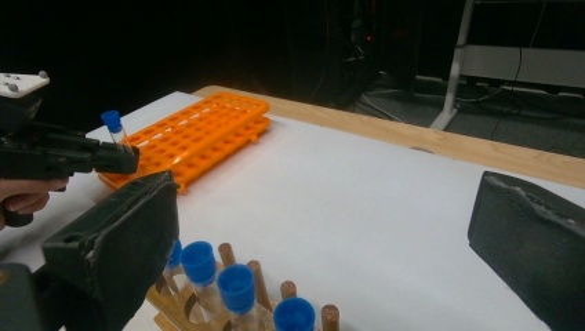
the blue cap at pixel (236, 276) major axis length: 2 cm
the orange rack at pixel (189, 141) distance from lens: 40 cm
